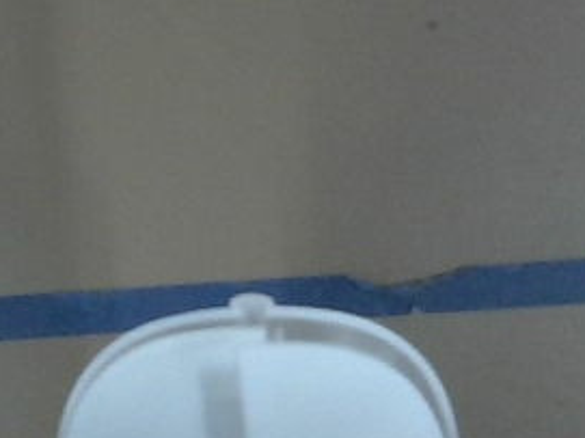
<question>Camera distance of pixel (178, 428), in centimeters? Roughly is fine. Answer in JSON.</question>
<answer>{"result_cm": 14}</answer>
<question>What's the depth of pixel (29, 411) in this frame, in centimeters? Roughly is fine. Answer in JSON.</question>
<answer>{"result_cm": 21}</answer>
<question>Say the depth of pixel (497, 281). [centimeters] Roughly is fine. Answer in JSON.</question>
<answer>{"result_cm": 22}</answer>
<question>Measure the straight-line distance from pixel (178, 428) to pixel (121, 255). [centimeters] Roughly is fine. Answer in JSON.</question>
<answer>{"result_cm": 8}</answer>
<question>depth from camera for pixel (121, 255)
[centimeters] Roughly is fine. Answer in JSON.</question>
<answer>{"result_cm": 21}</answer>
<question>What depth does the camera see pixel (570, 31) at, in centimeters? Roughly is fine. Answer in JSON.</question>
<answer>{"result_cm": 21}</answer>
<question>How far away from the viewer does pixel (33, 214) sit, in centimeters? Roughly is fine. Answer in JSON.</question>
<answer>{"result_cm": 20}</answer>
